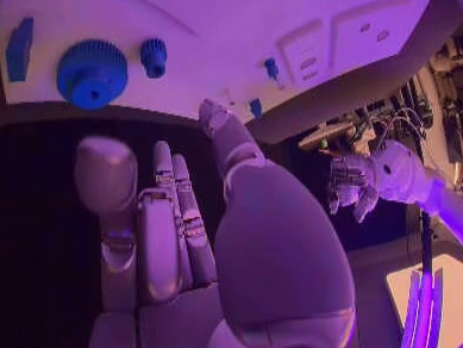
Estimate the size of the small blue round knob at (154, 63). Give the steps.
Real size ~ 2.7 cm
Edges: (154, 38), (154, 78)
Size in the image = 78 - 38 = 40 px
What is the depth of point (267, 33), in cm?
12.3
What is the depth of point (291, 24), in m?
0.113
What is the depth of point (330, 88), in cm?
26.7
